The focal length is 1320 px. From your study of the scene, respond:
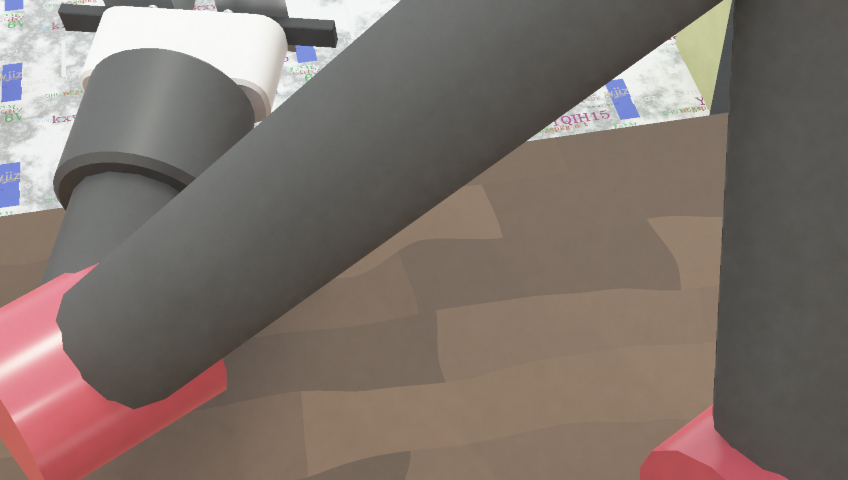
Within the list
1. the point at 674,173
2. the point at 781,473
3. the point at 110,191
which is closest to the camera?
the point at 781,473

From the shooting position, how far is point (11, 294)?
2.191 feet

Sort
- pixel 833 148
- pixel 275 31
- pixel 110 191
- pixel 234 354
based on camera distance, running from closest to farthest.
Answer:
pixel 833 148
pixel 110 191
pixel 275 31
pixel 234 354

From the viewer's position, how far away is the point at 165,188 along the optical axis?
0.513 m

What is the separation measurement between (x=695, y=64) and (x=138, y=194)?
1.784 m

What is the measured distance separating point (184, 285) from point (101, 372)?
0.191ft

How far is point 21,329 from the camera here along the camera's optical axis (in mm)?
464

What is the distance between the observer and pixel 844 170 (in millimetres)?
341

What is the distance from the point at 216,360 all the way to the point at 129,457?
0.166 metres

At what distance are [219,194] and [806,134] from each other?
175mm

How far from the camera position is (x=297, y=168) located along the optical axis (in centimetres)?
38.3

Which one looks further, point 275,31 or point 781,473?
point 275,31

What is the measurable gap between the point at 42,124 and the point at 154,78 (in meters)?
1.711

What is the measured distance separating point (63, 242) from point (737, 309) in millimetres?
254

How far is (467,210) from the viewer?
0.703 meters

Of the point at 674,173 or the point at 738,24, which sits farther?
the point at 674,173

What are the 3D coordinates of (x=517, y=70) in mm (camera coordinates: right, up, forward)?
(24, 44, 340)

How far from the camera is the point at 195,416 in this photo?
2.022 ft

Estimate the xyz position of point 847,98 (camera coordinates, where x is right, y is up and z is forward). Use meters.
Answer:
(0.104, 0.035, 0.327)

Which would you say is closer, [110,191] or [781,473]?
[781,473]

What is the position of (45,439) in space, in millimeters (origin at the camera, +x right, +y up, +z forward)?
(-130, -69, 455)

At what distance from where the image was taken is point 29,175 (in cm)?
207.4

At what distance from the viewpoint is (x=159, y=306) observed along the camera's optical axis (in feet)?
1.411
